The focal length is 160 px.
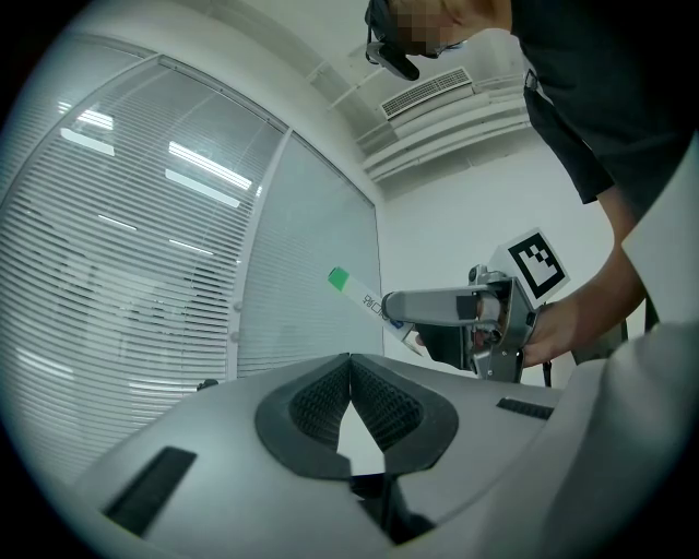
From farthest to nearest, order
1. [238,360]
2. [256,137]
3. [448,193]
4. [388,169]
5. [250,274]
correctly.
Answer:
[388,169], [448,193], [256,137], [250,274], [238,360]

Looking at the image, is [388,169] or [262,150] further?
[388,169]

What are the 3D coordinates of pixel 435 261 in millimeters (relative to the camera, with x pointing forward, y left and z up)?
(1402, -778, 157)

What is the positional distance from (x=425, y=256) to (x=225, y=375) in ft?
5.39

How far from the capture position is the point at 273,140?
0.82 metres

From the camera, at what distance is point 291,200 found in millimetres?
864

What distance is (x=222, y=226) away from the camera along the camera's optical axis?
552 mm

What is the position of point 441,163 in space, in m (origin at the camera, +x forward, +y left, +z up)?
(1.656, -1.149, 1.450)

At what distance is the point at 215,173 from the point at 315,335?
0.92 meters

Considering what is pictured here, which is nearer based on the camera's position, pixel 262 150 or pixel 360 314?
pixel 262 150

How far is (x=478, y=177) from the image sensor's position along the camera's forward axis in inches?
52.61

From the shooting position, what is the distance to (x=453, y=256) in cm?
131.5

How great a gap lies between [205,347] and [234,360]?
11.0cm

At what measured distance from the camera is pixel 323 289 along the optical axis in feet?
3.08

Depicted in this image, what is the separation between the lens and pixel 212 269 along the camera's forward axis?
0.50m

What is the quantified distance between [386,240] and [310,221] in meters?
1.04

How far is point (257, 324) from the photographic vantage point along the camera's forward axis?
599 millimetres

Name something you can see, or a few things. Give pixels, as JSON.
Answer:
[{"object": "window blinds", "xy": [165, 274]}]
